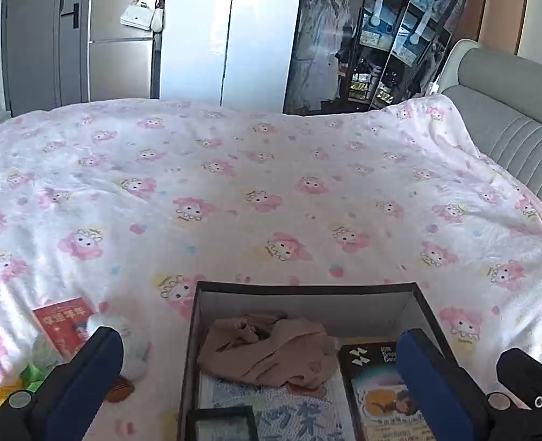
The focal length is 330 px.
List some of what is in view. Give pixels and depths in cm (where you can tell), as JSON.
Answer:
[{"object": "red packet", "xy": [62, 324], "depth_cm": 35.3}, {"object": "beige garment", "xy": [268, 350], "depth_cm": 36.5}, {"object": "pink-printed bedspread", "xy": [237, 186], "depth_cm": 74.8}, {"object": "white plush", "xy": [129, 347]}]

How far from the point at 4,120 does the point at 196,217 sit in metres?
2.550

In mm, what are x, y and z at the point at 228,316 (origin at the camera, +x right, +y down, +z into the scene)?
(-53, 121, 403)

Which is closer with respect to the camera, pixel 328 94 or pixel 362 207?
pixel 362 207

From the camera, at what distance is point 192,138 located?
92.8cm

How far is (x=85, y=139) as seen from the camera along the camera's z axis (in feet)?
2.805

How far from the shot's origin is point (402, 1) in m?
1.608

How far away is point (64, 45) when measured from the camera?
6.175ft

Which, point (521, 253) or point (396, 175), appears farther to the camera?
point (396, 175)

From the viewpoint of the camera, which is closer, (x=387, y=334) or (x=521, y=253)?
(x=387, y=334)

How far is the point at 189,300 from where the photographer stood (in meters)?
0.461

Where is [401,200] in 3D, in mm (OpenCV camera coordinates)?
(333, -52, 798)

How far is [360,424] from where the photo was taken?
298 millimetres

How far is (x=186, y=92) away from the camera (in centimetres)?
183.2

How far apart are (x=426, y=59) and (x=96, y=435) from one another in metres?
2.352

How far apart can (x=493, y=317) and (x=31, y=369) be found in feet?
2.287

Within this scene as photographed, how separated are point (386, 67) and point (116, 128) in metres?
1.695

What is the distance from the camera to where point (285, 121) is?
3.807 ft
